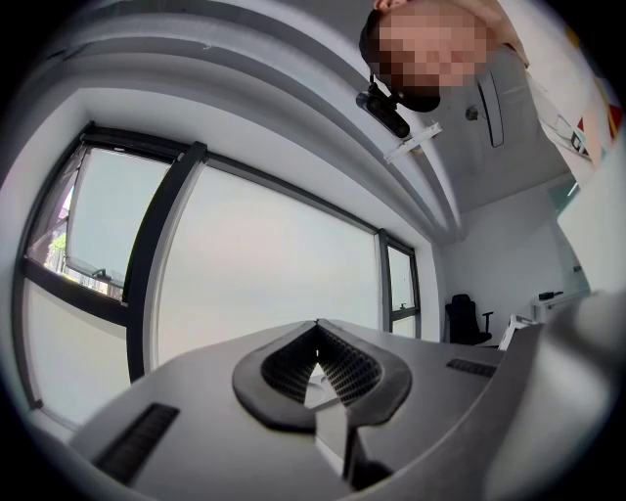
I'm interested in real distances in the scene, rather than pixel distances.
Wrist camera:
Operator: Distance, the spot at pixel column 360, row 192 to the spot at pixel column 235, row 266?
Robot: 914 mm
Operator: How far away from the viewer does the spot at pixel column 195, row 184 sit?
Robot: 623 mm
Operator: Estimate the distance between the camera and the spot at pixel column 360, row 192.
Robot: 972 mm
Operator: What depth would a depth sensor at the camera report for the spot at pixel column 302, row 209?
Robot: 1028 mm
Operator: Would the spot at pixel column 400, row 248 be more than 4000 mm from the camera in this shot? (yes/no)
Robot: no
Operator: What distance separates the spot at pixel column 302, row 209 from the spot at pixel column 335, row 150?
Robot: 465 mm
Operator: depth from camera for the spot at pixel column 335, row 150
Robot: 855 mm
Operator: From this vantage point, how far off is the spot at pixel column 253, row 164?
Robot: 782 mm
